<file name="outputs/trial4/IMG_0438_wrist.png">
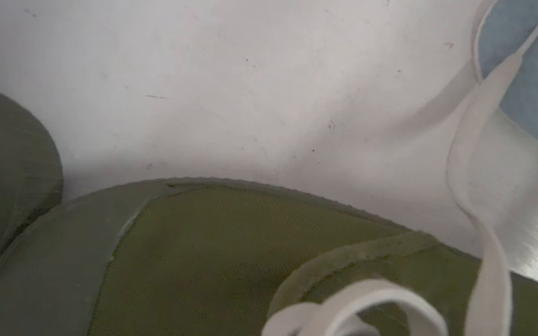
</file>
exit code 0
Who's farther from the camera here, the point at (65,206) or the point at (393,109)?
the point at (393,109)

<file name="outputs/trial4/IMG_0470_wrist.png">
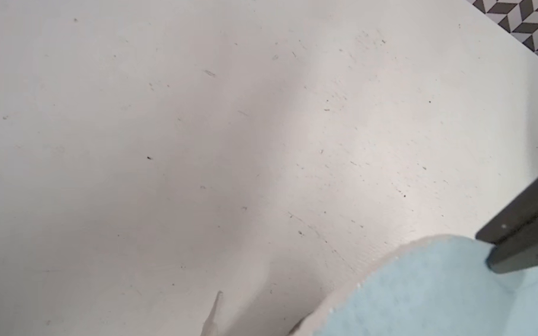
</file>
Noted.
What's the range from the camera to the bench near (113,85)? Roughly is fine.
287 mm

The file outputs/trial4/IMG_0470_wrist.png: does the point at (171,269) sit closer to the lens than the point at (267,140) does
yes

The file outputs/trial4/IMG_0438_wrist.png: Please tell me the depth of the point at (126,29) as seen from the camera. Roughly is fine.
165 mm

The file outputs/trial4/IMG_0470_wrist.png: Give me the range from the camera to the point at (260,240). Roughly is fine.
286 mm

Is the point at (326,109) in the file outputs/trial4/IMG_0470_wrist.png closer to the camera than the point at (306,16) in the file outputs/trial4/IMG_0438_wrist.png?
no

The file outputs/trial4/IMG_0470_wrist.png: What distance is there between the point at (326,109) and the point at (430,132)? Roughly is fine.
117 mm

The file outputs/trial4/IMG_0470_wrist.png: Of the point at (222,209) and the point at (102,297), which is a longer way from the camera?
the point at (222,209)

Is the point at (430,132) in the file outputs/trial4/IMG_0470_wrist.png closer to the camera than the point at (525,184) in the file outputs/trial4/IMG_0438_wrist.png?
no

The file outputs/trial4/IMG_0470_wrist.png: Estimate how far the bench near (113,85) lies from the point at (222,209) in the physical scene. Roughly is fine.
115 mm

